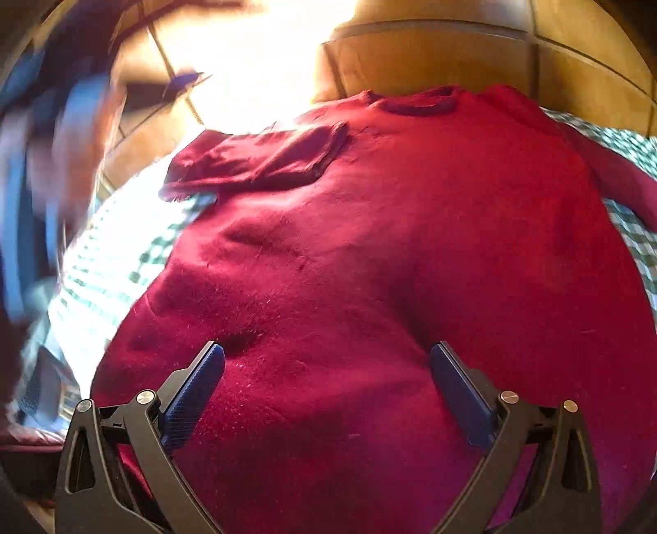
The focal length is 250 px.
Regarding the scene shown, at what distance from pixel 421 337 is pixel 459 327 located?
21 millimetres

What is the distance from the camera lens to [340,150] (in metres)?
0.23

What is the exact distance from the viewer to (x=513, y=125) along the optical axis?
174 millimetres

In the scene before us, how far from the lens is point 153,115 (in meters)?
0.47

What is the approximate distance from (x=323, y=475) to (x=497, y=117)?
13.23 inches

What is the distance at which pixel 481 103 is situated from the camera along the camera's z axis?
21.1 cm

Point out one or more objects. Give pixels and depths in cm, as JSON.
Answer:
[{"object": "green-and-white checked cloth", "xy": [119, 262], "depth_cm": 28.1}, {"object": "dark red knit sweater", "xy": [390, 254], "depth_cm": 14.4}]

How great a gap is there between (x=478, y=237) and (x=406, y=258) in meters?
0.05

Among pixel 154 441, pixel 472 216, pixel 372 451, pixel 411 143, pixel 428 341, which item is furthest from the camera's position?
pixel 411 143

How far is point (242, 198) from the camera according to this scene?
23.6 centimetres

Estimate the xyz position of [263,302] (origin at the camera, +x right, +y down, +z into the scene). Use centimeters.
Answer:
(-4.0, 1.6, 15.0)

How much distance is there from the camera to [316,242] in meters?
0.16

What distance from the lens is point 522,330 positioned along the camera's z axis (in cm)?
9.8

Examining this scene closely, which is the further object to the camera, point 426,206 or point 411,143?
point 411,143

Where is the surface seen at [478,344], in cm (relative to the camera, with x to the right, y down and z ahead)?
(7.4, 3.4, 10.6)

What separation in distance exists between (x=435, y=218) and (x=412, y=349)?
3.33 inches

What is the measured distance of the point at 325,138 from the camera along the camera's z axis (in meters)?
0.24

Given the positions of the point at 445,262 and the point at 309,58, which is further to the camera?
the point at 309,58
